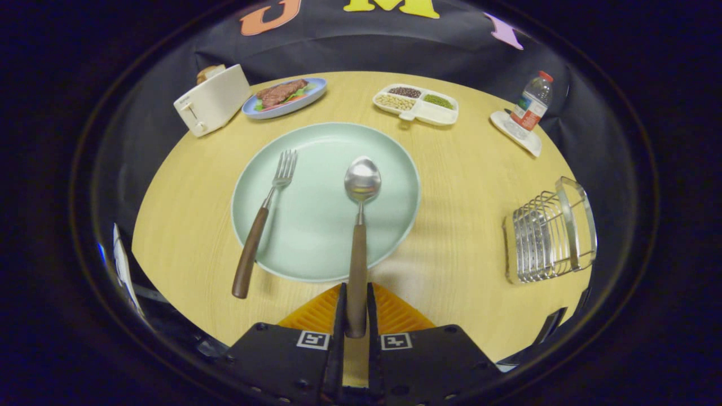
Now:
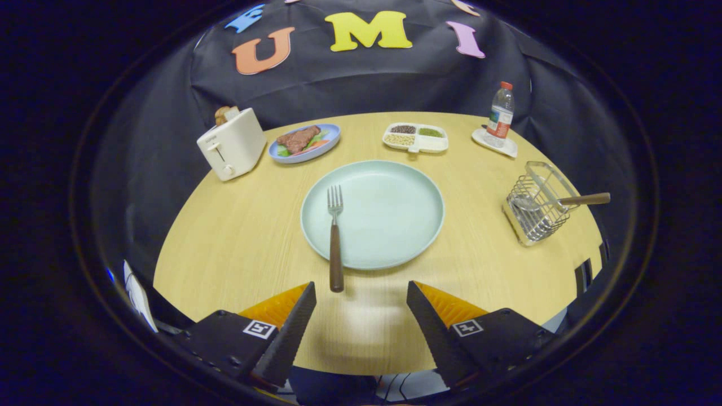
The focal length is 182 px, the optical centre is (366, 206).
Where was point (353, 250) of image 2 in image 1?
[283, 238]
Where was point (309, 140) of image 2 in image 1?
[289, 94]
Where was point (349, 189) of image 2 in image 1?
[307, 157]
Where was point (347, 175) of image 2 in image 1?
[311, 138]
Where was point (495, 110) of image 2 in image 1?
[527, 96]
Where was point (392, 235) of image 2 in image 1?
[335, 231]
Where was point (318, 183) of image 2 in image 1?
[273, 143]
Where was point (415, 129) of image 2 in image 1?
[420, 94]
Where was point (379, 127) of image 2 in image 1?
[377, 85]
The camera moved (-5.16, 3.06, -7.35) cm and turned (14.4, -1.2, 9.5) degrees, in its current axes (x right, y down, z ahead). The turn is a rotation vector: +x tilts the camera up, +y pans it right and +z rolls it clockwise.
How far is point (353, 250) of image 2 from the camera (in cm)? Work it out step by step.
Match in image 1: (283, 238)
Lens distortion: too large to triangulate
Depth ≈ 22.3 cm
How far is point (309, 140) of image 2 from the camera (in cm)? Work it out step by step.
Match in image 1: (289, 94)
Lens distortion: too large to triangulate
Depth ≈ 44.9 cm
